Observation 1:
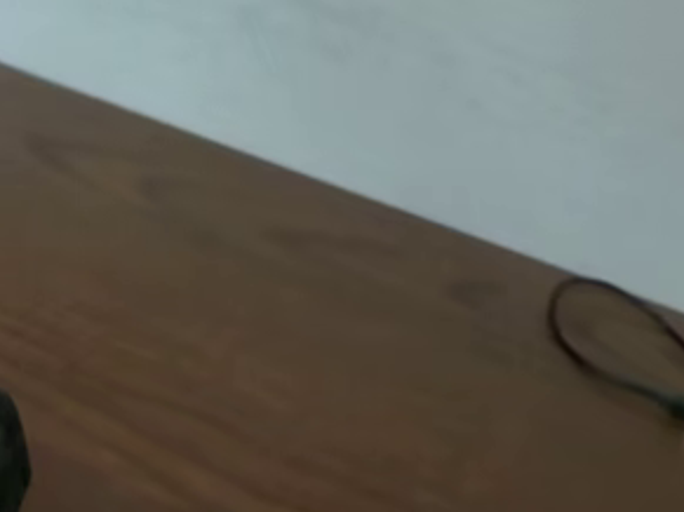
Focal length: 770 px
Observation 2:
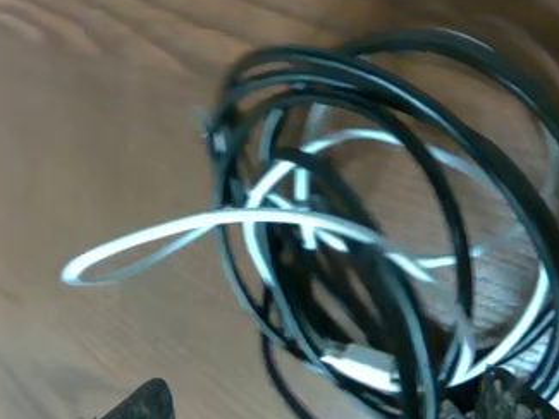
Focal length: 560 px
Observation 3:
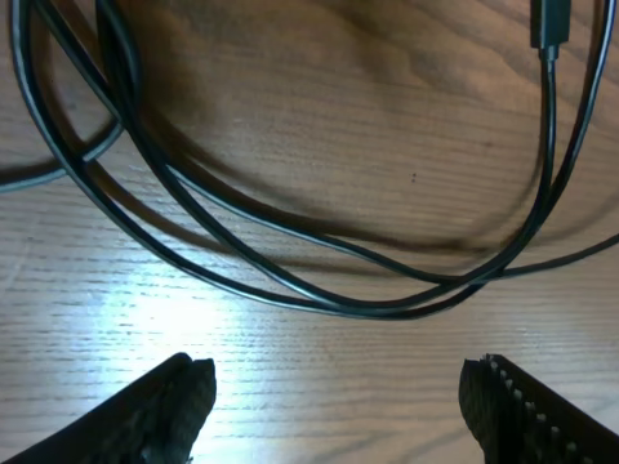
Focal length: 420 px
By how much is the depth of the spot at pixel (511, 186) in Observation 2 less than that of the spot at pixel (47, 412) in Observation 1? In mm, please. 232
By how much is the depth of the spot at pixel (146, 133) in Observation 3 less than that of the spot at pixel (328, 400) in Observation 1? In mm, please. 300
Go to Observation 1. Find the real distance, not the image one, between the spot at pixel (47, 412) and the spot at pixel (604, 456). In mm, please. 307
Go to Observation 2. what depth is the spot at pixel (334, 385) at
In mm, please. 215
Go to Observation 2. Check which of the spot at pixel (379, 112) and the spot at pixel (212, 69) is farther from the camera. spot at pixel (212, 69)
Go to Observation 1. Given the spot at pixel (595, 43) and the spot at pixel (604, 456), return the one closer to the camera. spot at pixel (604, 456)
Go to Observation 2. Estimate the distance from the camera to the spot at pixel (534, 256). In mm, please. 160
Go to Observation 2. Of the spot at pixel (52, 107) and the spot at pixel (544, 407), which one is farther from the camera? spot at pixel (52, 107)
